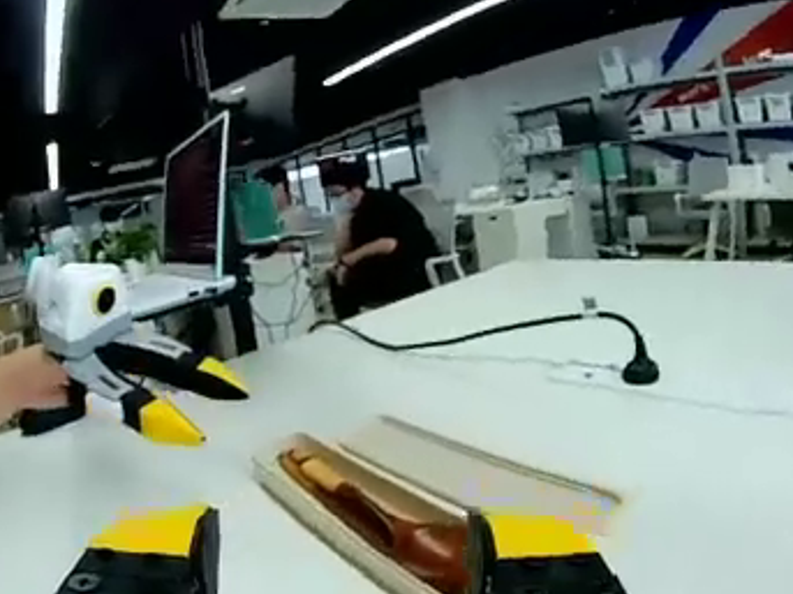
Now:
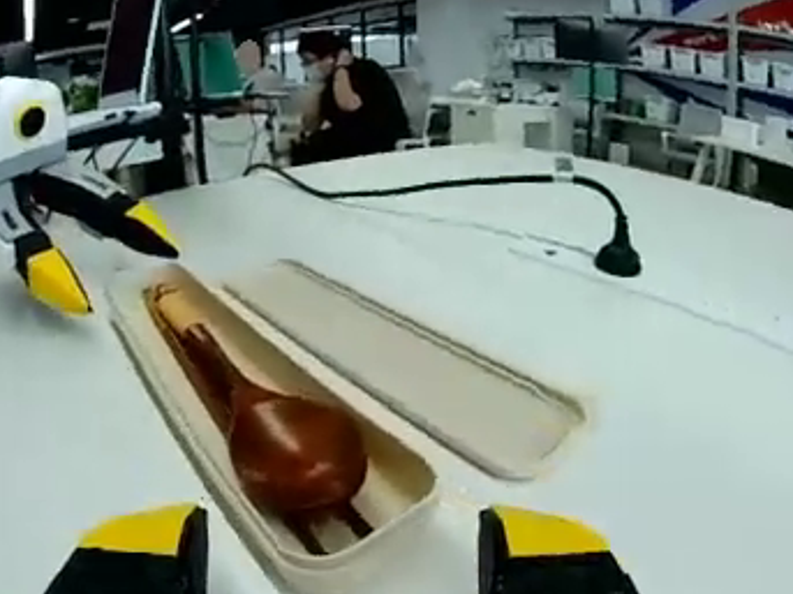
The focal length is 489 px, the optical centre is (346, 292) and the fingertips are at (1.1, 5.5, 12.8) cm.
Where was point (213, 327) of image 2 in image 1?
[355, 482]
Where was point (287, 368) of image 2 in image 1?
[418, 503]
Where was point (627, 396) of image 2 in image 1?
[662, 485]
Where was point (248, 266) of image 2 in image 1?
[352, 425]
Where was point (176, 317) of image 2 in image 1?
[323, 478]
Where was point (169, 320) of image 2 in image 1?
[316, 480]
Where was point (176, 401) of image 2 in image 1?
[342, 536]
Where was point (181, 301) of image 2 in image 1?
[320, 465]
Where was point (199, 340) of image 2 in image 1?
[349, 494]
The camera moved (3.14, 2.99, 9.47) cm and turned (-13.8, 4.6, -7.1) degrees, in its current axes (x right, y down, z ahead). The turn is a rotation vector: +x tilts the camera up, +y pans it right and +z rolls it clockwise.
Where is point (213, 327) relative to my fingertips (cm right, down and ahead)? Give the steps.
Match in image 1: (355, 482)
Lens distortion: small
Corrected for the turn = (355, 482) rotated by (13.8, -4.6, 7.1) degrees = (301, 354)
Disparity in x = 301 − 213 = 88 px
Pixels from centre = 301 − 346 = -45 px
Depth = (focal length × move right − pixels from centre × move ahead) ÷ disparity = (489 × 3.14 − (-45) × 9.47) ÷ 88 = (1535.46 − (-426.15)) ÷ 88 = 1961.61 ÷ 88 = 22.3 cm
Right of the camera ≈ -6.3 cm
Down from the camera ≈ 1.6 cm
From the fingertips = (right, down, depth) − fingertips = (-6.3, 1.6, 22.3) − (1.1, 5.5, 12.8) = (-7.4, -3.9, 9.5) cm
If I closed now, would that point be between the fingertips? no
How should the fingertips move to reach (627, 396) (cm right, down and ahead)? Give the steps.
Match in image 1: (662, 485)
Lens distortion: too large to triangulate
Depth ≈ 18.9 cm
Right of the camera ≈ 12.6 cm
Down from the camera ≈ 4.7 cm
From the fingertips = (right, down, depth) − fingertips = (12.6, 4.7, 18.9) − (1.1, 5.5, 12.8) = (11.5, -0.8, 6.1) cm
If I closed now, would that point be between the fingertips? no
